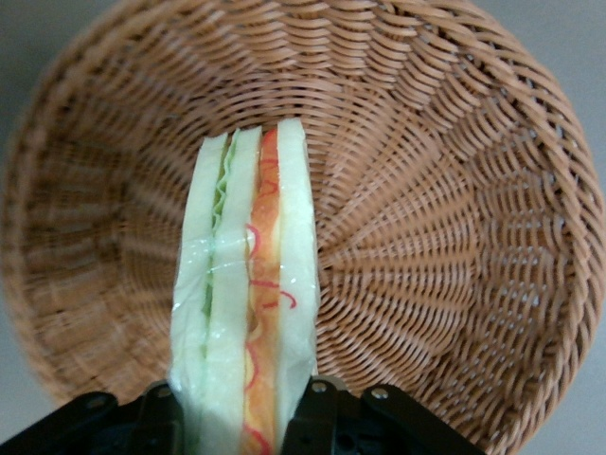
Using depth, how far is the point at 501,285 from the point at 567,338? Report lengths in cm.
4.1 centimetres.
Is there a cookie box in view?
No.
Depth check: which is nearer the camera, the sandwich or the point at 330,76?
The sandwich.
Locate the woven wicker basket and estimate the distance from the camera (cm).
455,218, 20.7 centimetres
